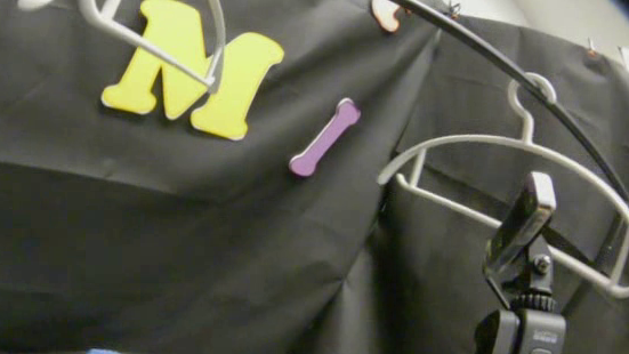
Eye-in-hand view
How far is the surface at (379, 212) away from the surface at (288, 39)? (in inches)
23.6 in

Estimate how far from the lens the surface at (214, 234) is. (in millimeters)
777 mm

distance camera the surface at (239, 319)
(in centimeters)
92.7 cm

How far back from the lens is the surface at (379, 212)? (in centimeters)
107.3 cm

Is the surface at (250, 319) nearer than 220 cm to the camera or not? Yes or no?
Yes

